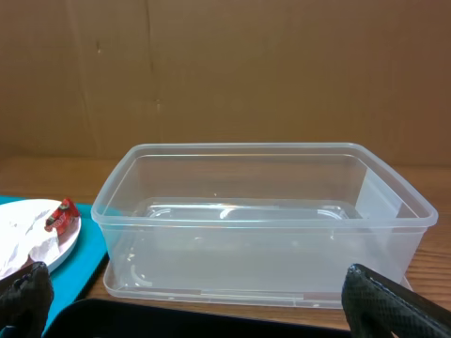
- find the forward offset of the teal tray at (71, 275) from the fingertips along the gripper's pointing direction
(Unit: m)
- 0.195 metres
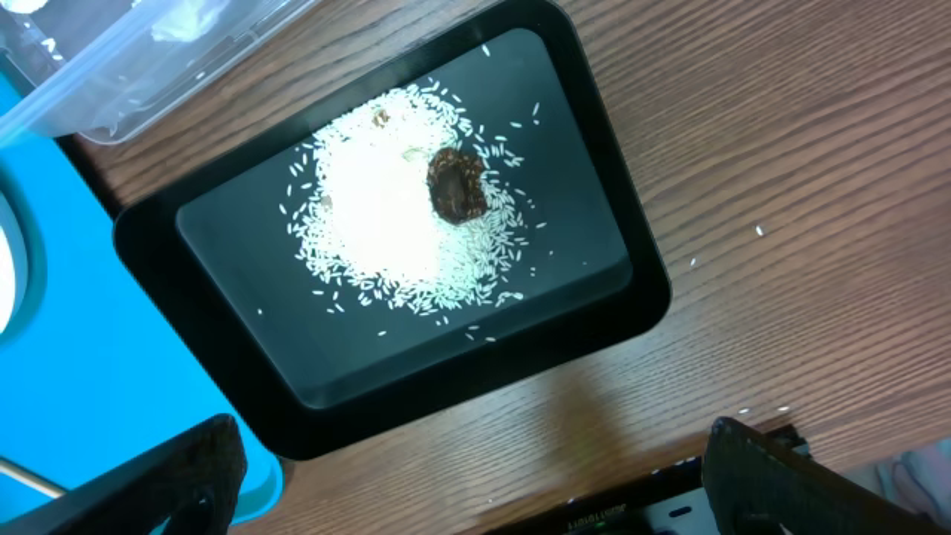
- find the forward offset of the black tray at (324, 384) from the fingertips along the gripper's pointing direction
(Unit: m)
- 0.203 metres
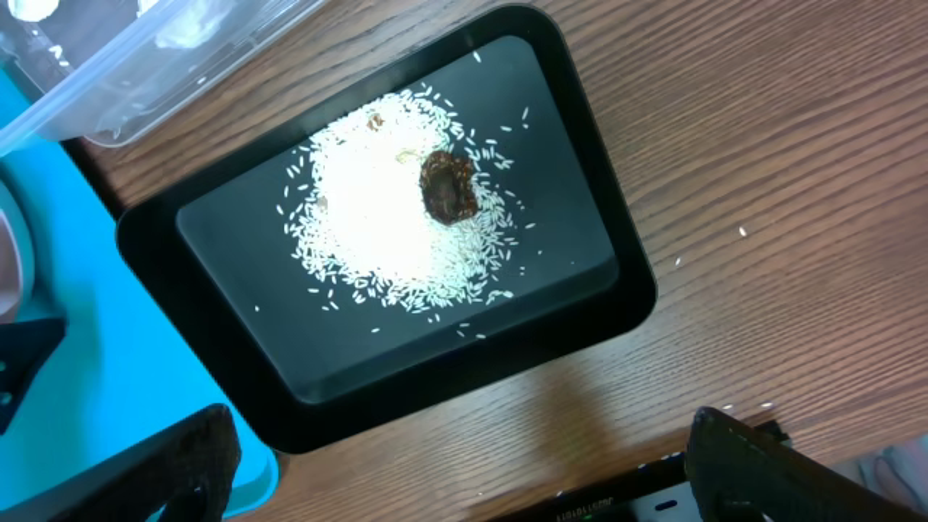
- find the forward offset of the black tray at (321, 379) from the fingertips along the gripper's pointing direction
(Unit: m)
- 0.202 metres
